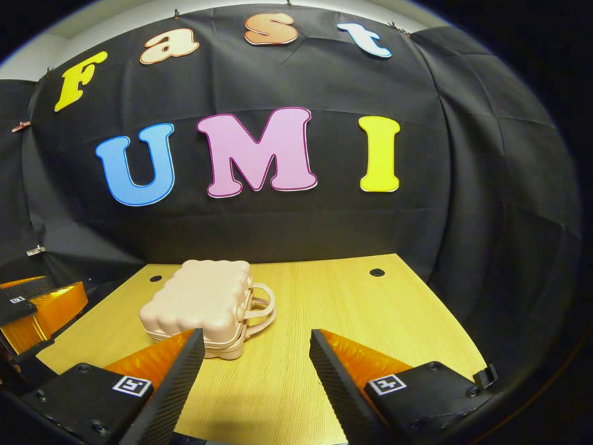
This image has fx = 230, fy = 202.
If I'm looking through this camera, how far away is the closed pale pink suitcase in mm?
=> Estimated at 381mm.
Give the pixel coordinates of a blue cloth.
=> I can't find the blue cloth in this picture.
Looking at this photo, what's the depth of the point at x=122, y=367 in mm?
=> It's roughly 61mm from the lens.
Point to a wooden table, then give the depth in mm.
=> x=347, y=306, 578mm
